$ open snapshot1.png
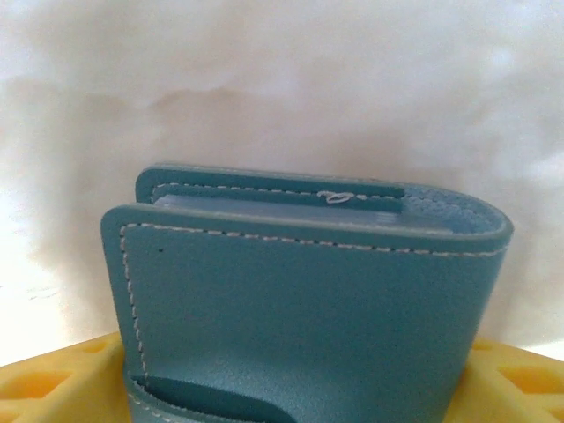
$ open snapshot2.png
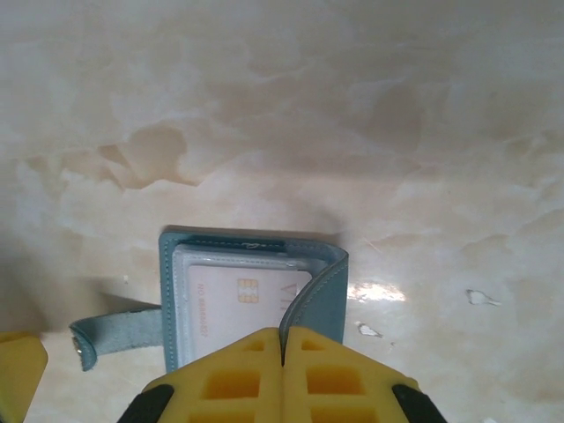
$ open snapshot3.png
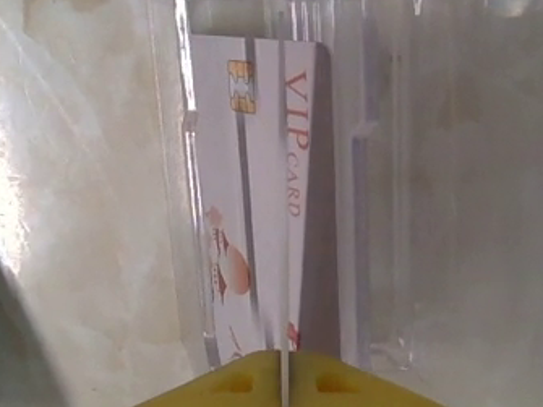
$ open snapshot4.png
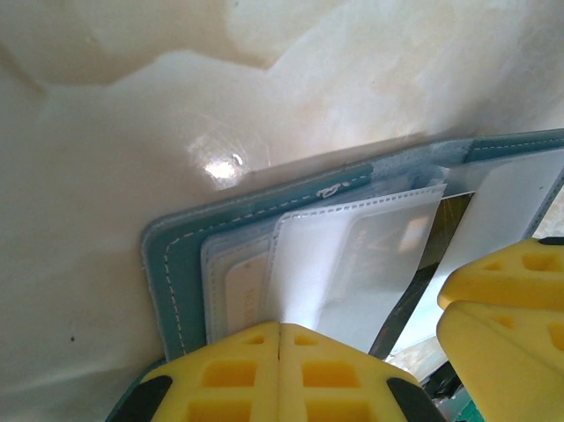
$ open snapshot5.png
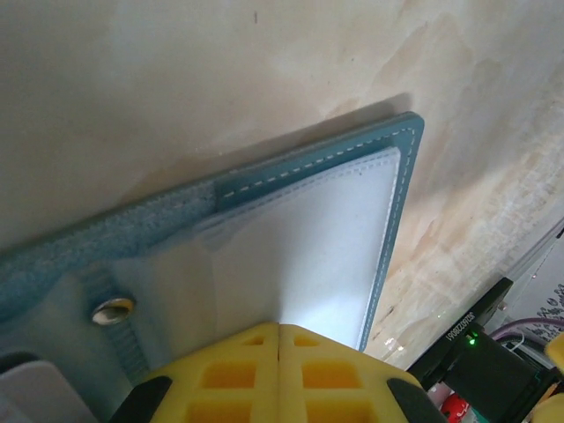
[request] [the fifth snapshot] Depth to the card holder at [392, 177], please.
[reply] 9.8 centimeters
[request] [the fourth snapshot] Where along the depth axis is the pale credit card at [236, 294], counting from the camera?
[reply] 7.7 centimeters
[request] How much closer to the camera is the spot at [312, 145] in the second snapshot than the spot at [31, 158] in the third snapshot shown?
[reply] 3.2 centimeters
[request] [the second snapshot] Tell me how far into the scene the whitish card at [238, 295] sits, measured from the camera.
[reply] 15.2 centimeters
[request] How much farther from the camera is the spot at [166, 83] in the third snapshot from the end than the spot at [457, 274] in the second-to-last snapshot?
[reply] 5.3 centimeters
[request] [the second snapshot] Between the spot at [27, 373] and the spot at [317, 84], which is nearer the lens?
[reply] The spot at [317, 84]
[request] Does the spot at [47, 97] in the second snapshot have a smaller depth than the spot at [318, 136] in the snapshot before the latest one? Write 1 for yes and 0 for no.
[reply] 0
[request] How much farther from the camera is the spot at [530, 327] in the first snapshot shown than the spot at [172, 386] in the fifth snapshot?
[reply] 3.0 centimeters
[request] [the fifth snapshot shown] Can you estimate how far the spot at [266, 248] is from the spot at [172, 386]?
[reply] 3.3 centimeters
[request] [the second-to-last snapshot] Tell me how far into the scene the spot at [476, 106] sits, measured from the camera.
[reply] 10.8 centimeters
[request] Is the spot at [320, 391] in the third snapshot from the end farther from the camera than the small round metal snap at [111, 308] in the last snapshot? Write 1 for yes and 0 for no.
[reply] 1
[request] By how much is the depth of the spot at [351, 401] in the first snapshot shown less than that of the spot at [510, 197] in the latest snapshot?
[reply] 14.0 centimeters
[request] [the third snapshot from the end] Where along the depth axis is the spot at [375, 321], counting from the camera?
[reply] 18.4 centimeters
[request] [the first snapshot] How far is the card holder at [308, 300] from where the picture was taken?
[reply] 6.1 centimeters
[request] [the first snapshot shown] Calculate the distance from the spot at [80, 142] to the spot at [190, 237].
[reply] 3.8 centimeters
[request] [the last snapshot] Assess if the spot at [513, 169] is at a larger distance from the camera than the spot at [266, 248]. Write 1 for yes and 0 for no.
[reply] 1
